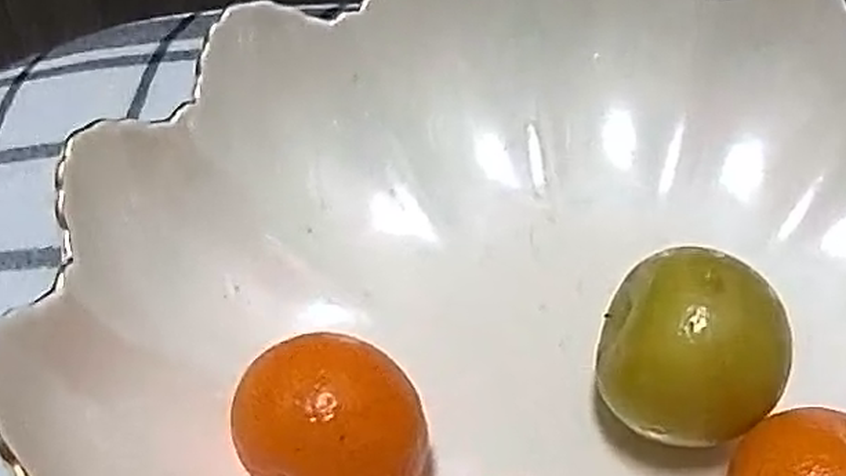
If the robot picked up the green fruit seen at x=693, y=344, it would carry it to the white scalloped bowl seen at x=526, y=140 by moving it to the left in the frame.
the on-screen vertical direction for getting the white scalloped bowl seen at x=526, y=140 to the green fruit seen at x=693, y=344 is down
